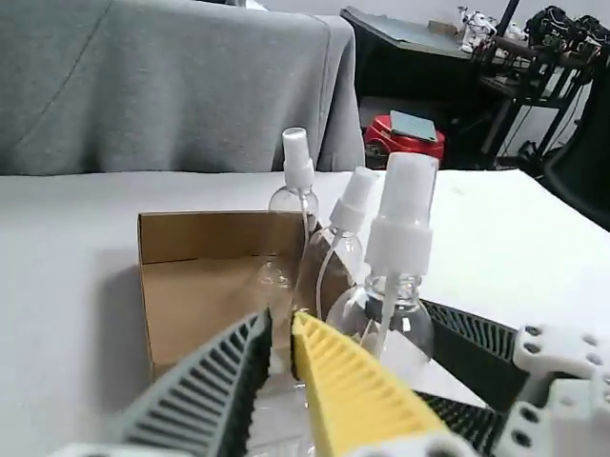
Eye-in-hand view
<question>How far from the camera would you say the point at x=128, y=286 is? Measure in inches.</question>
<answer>12.9in.</answer>
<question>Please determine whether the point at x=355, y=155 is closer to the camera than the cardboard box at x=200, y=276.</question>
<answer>Nope.</answer>
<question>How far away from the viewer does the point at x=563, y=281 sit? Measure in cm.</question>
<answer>44.4cm.</answer>
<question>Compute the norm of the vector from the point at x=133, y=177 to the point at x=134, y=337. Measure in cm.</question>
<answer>18.6cm.</answer>
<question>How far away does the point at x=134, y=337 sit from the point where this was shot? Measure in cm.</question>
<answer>29.8cm.</answer>
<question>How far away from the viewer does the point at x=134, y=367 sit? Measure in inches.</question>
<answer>11.1in.</answer>
